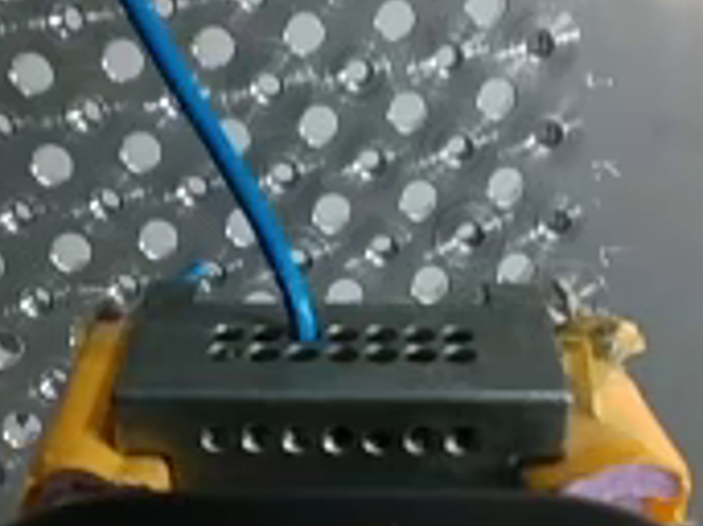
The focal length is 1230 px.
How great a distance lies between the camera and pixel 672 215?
31.3 centimetres

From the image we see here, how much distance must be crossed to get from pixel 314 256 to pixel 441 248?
0.032 metres

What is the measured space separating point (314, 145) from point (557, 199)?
6.3 cm

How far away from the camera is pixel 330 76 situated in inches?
11.64

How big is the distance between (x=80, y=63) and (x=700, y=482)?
0.636ft

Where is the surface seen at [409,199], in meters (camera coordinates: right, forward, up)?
(0.014, 0.306, 0.016)

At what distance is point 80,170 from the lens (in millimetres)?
281

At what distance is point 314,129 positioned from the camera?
0.297m

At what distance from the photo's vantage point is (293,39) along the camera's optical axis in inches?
11.48

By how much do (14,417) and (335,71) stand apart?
113 millimetres

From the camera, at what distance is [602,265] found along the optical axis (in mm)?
316

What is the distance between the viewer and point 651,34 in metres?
0.301

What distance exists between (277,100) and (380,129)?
0.085 feet

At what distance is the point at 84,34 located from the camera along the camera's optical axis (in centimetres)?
27.4

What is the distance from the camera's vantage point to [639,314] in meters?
0.319

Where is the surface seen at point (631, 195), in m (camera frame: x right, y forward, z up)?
(0.070, 0.311, 0.017)

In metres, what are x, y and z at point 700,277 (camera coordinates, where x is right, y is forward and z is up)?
(0.089, 0.317, -0.004)

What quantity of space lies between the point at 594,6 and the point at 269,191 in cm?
8.9
